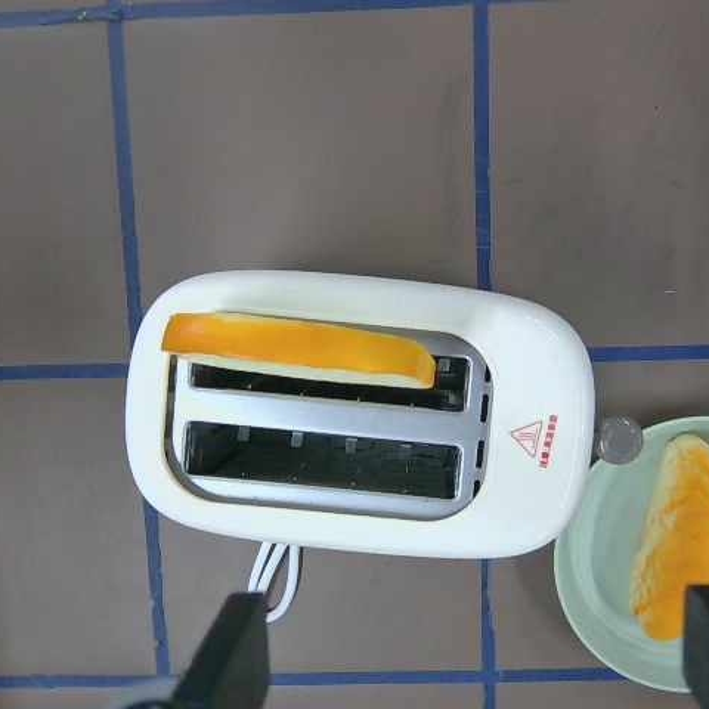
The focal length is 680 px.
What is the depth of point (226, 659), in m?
0.12
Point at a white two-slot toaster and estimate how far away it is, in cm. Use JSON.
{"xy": [467, 468], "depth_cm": 31.8}
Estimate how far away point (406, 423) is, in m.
0.32
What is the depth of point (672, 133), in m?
0.45
